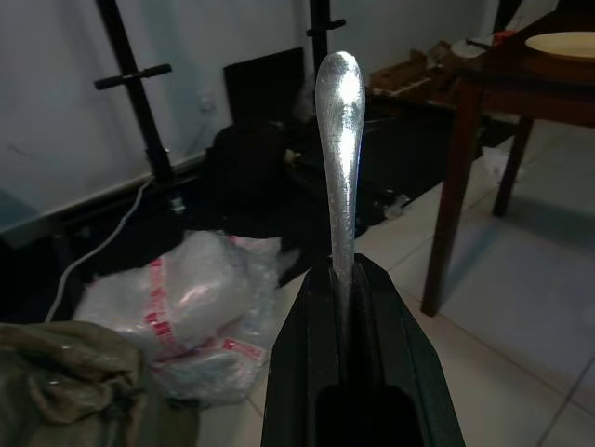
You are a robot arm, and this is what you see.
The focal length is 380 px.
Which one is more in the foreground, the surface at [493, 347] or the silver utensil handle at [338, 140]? The closer one is the silver utensil handle at [338, 140].
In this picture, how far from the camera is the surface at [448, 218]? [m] Estimated at 0.839m.
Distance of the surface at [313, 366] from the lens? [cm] 6.7cm or so.
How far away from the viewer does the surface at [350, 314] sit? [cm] Around 8.5cm.
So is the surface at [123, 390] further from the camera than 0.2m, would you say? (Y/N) Y
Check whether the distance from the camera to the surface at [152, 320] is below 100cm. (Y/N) Y
